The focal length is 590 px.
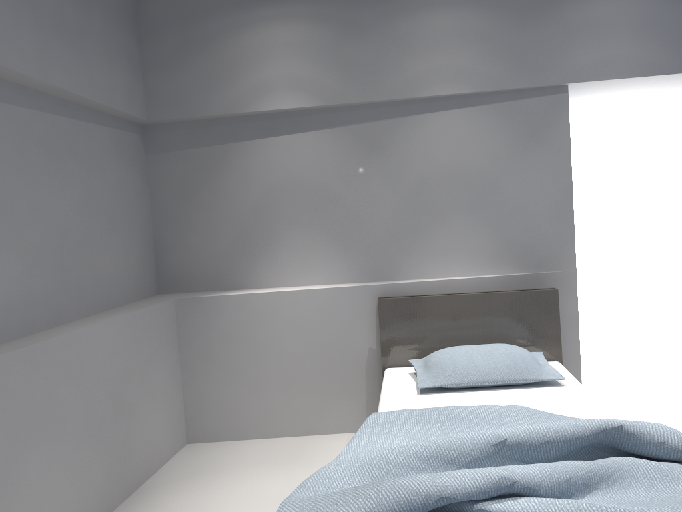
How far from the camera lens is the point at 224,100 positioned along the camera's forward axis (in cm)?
363

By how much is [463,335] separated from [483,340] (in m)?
0.12

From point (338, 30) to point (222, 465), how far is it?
260 cm

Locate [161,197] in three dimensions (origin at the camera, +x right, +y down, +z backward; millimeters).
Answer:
(-1161, -377, -3822)

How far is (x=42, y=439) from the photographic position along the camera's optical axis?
2.36 metres

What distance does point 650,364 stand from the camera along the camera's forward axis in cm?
464

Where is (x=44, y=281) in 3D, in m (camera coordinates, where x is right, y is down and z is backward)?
(-1.35, 0.12, -2.70)

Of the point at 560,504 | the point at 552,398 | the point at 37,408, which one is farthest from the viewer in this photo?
the point at 552,398

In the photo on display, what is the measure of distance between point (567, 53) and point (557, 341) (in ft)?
5.47

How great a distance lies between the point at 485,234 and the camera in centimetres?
360

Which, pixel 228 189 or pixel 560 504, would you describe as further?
pixel 228 189

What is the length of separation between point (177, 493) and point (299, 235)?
1.63 metres

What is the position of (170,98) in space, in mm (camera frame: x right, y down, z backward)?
(-1054, -976, -3658)

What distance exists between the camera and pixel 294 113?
145 inches

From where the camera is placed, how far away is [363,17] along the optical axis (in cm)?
352

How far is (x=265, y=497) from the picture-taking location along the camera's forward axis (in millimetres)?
2842

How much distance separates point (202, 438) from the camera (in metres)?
3.62

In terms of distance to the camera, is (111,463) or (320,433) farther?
(320,433)

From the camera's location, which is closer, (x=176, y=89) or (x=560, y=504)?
(x=560, y=504)

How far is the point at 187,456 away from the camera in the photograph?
11.3ft

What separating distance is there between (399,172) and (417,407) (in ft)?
5.00

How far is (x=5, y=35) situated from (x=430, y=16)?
2250mm

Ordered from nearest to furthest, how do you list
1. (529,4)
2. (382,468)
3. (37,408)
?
(382,468) < (37,408) < (529,4)
